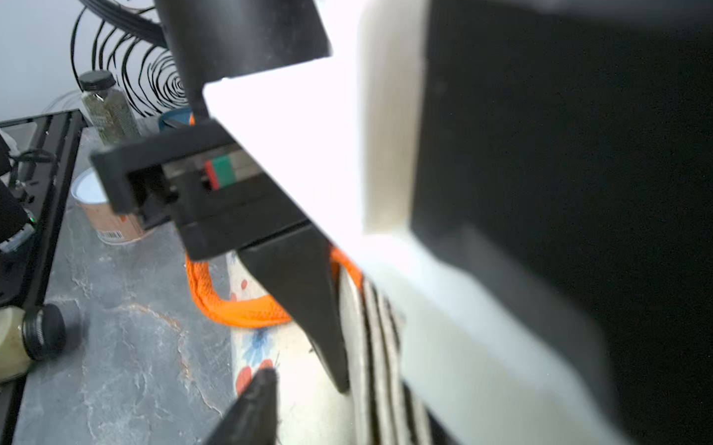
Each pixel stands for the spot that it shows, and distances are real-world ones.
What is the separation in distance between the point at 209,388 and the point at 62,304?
0.184 m

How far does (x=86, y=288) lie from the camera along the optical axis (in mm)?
350

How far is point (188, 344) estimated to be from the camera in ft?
1.033

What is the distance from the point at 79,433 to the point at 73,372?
0.052 metres

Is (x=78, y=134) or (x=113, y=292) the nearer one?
(x=113, y=292)

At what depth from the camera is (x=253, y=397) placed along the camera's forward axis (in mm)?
82

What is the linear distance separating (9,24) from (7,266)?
398mm

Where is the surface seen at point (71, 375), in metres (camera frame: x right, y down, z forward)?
(-0.245, 0.121, 0.293)

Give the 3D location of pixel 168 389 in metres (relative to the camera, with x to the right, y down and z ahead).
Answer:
(-0.158, 0.129, 0.289)

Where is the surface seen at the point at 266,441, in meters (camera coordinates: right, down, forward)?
(-0.022, 0.050, 0.087)

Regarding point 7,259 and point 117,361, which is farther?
point 7,259

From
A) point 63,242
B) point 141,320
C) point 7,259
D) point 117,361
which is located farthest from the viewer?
point 63,242

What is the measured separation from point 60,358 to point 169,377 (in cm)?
10.3

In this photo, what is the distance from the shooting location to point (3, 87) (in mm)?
530

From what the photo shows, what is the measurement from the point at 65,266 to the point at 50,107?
38.8 centimetres

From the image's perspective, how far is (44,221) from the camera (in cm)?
40.4

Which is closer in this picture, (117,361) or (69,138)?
(117,361)

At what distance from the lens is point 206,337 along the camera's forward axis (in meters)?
0.320

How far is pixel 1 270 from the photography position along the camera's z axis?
0.346m

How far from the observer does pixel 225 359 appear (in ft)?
1.008

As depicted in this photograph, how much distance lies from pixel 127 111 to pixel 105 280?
0.898 ft

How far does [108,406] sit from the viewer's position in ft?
0.914

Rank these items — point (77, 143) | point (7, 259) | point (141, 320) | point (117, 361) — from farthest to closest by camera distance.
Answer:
1. point (77, 143)
2. point (7, 259)
3. point (141, 320)
4. point (117, 361)
